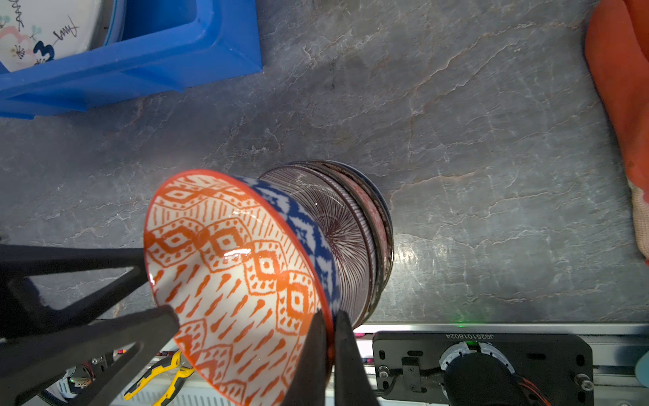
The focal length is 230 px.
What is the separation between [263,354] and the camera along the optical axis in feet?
0.429

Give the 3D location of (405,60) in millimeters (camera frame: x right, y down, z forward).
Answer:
(73, -120, 216)

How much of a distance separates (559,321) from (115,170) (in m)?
0.536

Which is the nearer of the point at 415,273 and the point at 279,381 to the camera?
the point at 279,381

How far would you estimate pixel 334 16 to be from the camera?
22.5 cm

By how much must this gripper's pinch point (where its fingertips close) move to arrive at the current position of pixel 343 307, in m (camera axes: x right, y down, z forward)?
(0.010, 0.010, 0.037)

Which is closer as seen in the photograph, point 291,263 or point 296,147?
point 291,263

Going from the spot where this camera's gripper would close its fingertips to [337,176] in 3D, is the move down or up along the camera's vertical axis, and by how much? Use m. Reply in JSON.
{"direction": "up", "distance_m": 0.062}

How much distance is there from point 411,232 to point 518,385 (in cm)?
17.3

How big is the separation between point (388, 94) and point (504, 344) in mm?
258

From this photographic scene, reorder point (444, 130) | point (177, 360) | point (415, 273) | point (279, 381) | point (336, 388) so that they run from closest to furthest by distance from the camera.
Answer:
point (336, 388) < point (279, 381) < point (444, 130) < point (415, 273) < point (177, 360)

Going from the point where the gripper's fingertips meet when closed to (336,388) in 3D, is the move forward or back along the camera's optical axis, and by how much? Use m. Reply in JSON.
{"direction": "back", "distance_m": 0.031}

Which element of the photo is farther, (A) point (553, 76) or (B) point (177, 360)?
(B) point (177, 360)

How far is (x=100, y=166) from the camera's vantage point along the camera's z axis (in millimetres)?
313

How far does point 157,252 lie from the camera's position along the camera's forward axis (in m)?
0.130

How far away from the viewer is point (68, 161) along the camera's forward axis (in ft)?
1.068

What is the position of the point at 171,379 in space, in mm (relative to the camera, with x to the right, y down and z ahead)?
(-223, 246, 325)

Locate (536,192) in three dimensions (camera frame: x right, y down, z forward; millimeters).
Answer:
(189, -3, 207)

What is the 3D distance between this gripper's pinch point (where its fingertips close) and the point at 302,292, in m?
0.048

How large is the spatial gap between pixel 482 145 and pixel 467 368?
0.194 meters

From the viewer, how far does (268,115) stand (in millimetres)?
252

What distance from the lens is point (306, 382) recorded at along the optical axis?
0.197 ft

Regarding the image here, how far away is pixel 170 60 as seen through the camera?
19.1 cm

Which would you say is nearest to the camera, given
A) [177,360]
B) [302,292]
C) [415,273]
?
[302,292]

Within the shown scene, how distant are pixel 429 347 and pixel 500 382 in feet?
0.199

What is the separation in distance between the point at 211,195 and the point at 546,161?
27.1cm

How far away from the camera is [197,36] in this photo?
0.152m
